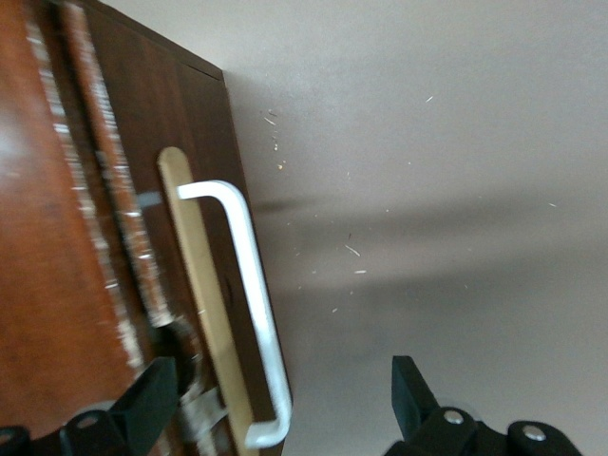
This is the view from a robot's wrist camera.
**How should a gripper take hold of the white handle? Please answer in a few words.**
Grasp the long middle bar, closing across it.

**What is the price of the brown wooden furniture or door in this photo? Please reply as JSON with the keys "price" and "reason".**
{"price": null, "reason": "The price cannot be determined from the photo."}

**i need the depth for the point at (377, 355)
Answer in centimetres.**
roughly 37.3 centimetres

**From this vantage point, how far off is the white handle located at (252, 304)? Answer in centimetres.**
roughly 20.4 centimetres

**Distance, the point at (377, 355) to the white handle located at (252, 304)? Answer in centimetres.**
roughly 21.5 centimetres

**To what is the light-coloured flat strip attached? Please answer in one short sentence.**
The strip is attached to the dark brown wooden panel.

